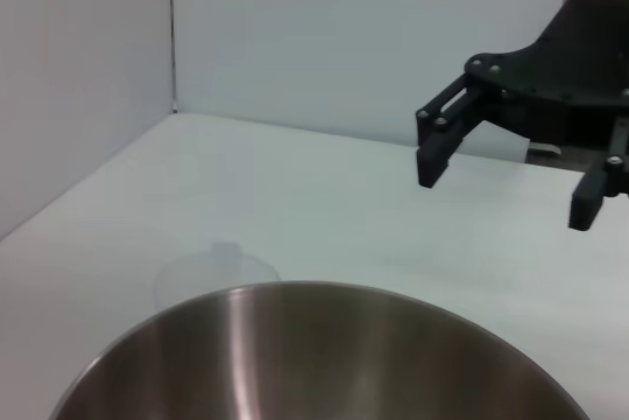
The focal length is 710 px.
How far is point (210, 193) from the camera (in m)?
0.64
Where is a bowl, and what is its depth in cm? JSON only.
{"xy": [327, 380], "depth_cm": 37.3}
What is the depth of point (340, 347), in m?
0.37
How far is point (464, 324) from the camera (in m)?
0.34
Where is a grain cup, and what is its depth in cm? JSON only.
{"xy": [216, 273], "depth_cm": 53.2}
